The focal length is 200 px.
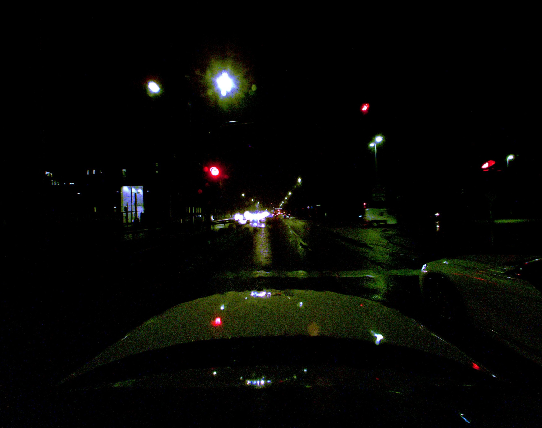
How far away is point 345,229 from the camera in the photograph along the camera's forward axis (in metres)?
17.5

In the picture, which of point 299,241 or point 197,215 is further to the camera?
point 197,215

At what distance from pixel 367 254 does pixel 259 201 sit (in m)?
35.5

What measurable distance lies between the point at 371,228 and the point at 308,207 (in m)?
35.6

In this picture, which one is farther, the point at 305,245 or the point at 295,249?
the point at 305,245

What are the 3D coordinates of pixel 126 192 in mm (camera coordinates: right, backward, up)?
(-20379, -27860, 2702)

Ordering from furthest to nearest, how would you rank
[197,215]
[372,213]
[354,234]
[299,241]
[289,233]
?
[197,215], [372,213], [289,233], [354,234], [299,241]

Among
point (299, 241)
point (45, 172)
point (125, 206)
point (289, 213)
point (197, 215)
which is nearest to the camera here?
point (45, 172)

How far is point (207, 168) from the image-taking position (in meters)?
8.79

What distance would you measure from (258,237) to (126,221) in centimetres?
2357

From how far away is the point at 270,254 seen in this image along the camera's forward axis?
766 centimetres

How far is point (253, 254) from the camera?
25.6 feet

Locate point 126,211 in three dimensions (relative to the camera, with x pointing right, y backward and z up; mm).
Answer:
(-19783, -26999, 139)

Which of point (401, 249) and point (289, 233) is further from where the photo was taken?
point (289, 233)

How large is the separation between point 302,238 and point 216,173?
20.1 feet

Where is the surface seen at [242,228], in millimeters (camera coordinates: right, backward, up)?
(-2579, -16317, -1242)

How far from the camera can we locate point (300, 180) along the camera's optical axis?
58.7 meters

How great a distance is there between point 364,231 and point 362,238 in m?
4.35

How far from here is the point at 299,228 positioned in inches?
749

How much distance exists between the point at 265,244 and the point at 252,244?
2.20 ft

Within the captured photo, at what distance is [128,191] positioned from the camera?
27924mm

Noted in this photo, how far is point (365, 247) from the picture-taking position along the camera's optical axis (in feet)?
28.3

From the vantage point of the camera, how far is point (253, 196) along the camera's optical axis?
4576 centimetres
